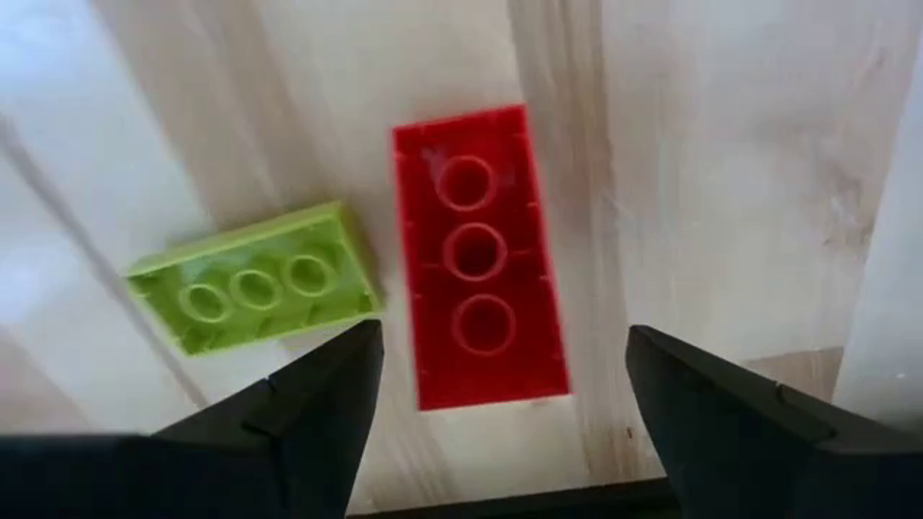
> The arm nudges the red brick near (476, 258) directly toward the lime brick near (258, 274). In which image direction does the red brick near (476, 258) move, right or left?
left
> Sliding the red brick near (476, 258) toward the lime brick near (258, 274)? Push it left or right, as the camera sees it?
left
